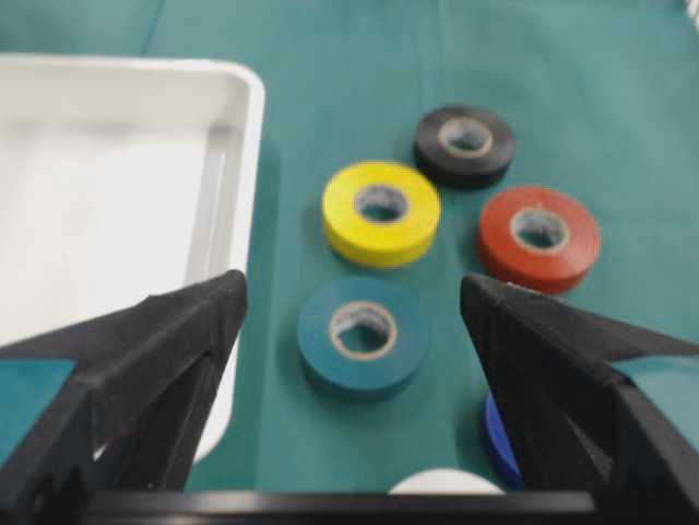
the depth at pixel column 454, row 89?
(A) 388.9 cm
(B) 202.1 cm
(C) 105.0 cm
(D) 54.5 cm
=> (D) 54.5 cm
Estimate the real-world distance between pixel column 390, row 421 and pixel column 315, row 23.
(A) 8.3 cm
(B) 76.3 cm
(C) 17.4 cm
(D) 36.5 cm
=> (D) 36.5 cm
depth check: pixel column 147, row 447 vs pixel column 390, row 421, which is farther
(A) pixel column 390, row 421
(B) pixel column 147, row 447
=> (A) pixel column 390, row 421
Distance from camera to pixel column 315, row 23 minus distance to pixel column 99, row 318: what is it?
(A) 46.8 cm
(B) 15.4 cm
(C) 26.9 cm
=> (A) 46.8 cm
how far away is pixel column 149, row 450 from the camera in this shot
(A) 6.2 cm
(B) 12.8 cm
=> (B) 12.8 cm
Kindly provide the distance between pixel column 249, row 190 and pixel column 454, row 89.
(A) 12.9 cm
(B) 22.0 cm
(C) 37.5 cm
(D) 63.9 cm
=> (B) 22.0 cm
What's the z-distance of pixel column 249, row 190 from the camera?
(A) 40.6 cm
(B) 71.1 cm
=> (A) 40.6 cm
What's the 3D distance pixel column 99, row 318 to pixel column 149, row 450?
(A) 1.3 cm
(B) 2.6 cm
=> (B) 2.6 cm
